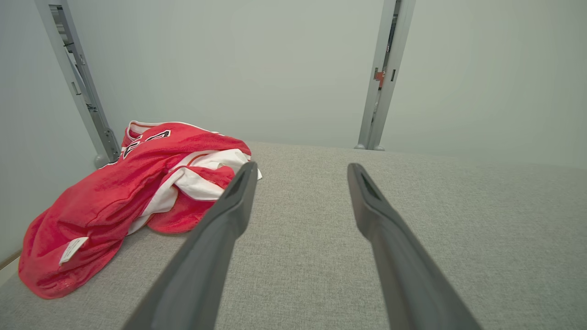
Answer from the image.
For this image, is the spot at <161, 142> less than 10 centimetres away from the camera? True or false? false
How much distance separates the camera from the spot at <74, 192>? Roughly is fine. 25 centimetres
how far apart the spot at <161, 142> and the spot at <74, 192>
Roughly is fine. 11 centimetres
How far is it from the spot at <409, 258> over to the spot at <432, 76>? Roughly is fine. 77 centimetres
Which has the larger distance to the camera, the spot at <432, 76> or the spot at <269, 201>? the spot at <432, 76>
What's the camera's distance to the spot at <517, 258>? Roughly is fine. 25 centimetres
